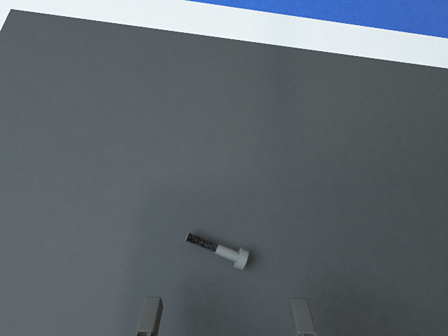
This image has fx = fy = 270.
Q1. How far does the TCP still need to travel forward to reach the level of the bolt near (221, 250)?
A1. 3.2 cm along the approach axis.

